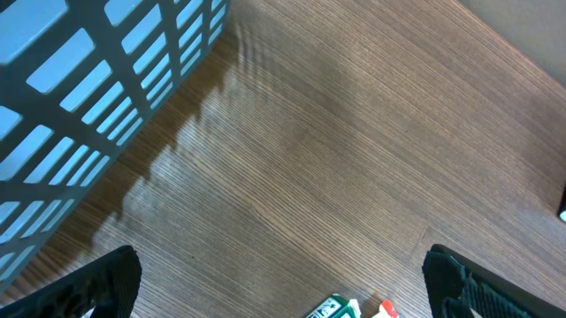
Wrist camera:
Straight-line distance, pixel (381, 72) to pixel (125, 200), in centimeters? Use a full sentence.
From pixel (381, 72) to pixel (125, 200) it is 29.6 centimeters.
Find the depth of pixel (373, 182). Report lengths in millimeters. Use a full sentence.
The depth of pixel (373, 182) is 300 millimeters.
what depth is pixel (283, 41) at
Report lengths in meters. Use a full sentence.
Along the camera's viewing axis, pixel (283, 41) is 0.312 meters out.
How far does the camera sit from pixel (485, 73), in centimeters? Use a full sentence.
Along the camera's viewing axis, pixel (485, 73) is 36.2 centimeters out.
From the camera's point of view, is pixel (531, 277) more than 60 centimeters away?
no
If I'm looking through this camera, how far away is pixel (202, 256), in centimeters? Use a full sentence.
Pixel (202, 256) is at a depth of 25.2 centimeters.
